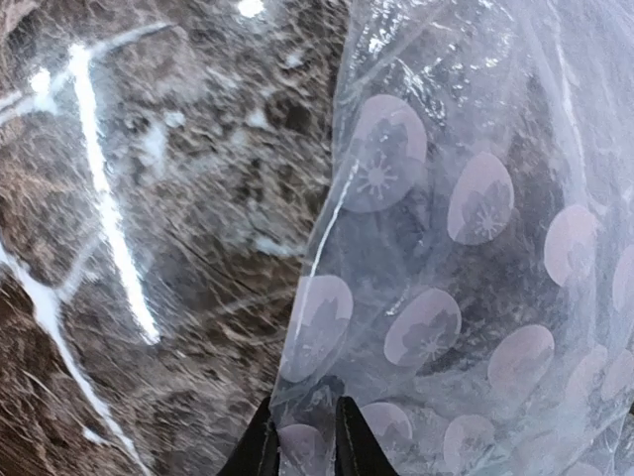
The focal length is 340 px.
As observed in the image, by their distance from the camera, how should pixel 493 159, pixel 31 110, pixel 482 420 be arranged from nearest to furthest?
pixel 31 110
pixel 493 159
pixel 482 420

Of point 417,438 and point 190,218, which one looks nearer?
point 190,218

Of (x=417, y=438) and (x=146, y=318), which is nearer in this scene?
(x=146, y=318)

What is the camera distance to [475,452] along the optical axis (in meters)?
0.13

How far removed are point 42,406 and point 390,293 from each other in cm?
14.3

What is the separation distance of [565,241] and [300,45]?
0.13 meters

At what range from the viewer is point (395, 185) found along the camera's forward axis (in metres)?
0.10

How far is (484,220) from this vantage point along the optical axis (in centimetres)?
10.9

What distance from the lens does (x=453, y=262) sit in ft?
0.36

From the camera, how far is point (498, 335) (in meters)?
0.12

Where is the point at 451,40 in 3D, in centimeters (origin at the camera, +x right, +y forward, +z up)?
(4.9, 9.6, 6.8)

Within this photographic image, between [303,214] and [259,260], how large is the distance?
0.74 inches

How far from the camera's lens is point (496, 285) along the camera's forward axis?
115 millimetres

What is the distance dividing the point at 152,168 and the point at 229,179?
23 millimetres

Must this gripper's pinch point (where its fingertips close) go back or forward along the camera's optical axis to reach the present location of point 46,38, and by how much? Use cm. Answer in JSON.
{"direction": "back", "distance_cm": 2.0}

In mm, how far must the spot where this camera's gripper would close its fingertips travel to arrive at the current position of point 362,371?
25

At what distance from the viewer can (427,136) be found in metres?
0.10

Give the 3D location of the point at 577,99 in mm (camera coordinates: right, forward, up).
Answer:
(119, 109, 62)

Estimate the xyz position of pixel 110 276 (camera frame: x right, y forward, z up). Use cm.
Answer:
(-6.1, 9.3, -1.2)

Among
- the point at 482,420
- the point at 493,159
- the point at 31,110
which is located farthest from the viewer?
the point at 482,420

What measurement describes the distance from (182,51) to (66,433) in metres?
0.15

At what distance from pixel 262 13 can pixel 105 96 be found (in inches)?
2.08

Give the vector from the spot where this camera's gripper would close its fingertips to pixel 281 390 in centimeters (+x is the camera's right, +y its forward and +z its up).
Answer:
(-0.9, 1.4, 0.0)

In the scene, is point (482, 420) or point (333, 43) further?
point (482, 420)

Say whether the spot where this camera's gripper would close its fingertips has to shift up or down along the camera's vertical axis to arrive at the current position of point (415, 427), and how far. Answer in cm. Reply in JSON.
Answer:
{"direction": "down", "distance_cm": 2.3}

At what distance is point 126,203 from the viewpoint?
9.0 centimetres

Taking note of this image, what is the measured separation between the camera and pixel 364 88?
0.10 m
